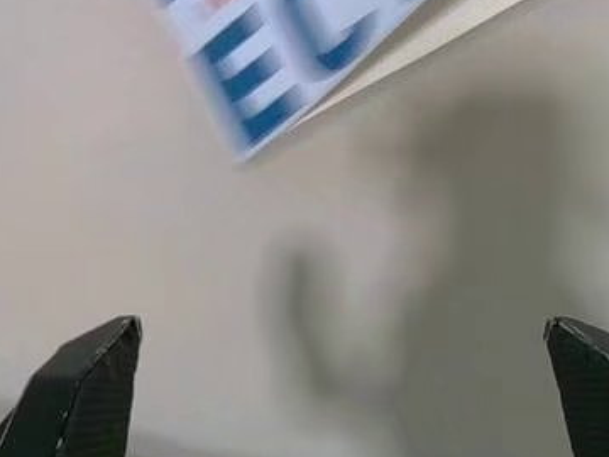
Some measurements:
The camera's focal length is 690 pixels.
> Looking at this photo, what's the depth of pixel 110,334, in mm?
97
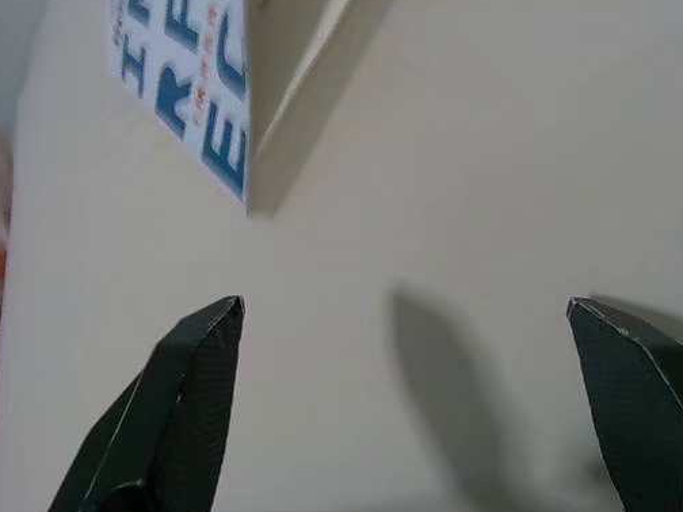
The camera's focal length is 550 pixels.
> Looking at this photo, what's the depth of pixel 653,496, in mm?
77
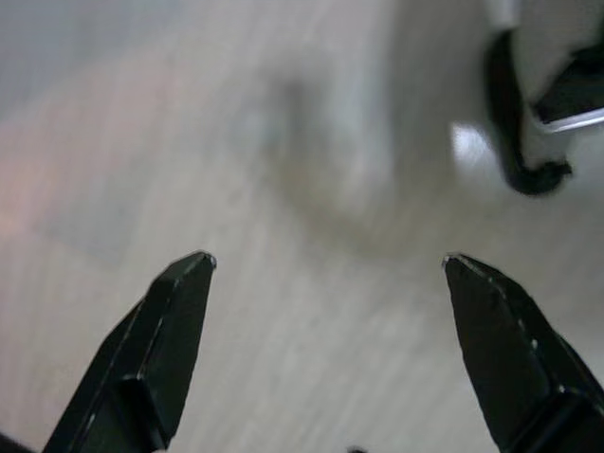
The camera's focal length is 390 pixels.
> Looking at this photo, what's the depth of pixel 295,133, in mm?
482
